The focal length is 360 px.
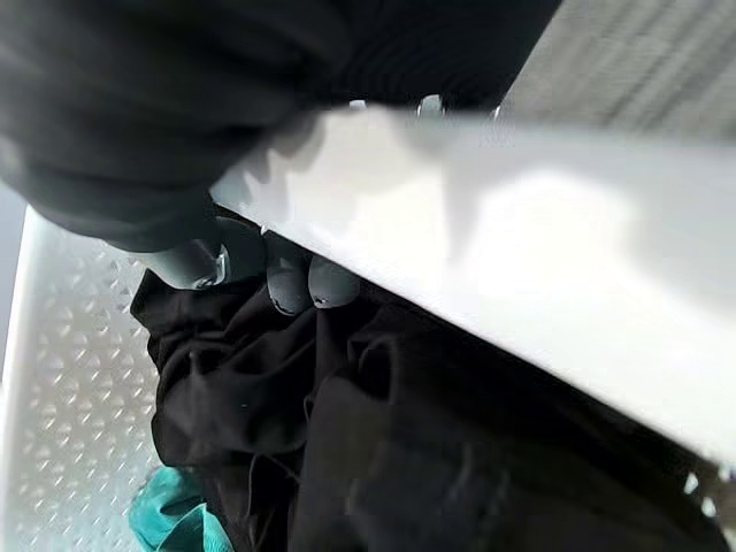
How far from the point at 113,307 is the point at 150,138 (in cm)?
17.3

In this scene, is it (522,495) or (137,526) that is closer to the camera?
(522,495)

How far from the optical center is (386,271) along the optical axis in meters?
0.069

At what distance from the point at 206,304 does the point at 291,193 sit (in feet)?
0.290

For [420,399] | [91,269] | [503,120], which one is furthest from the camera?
[91,269]

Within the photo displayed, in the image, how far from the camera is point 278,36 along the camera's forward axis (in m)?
0.051

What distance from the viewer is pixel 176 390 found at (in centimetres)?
15.0

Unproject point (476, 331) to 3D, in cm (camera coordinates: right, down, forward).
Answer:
(2.2, 0.7, 6.2)

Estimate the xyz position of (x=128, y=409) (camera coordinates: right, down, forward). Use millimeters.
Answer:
(-130, 68, 213)

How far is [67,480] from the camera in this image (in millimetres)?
219

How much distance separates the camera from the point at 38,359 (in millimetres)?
187

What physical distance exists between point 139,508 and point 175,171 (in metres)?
0.249

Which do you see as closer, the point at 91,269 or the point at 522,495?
the point at 522,495

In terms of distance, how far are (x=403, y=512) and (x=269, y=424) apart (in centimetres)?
6.7

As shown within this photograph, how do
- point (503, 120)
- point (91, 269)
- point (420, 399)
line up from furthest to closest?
1. point (91, 269)
2. point (420, 399)
3. point (503, 120)

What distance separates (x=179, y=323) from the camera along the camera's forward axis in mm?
154

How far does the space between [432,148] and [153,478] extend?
0.859 ft

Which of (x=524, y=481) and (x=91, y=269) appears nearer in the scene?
(x=524, y=481)

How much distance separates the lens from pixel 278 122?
0.069 m

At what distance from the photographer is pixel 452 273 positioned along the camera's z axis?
60mm

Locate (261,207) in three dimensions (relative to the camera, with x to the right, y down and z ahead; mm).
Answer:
(-21, -20, 85)

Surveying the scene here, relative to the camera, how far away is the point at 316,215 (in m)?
0.074

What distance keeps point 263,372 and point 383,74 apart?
9.6 centimetres
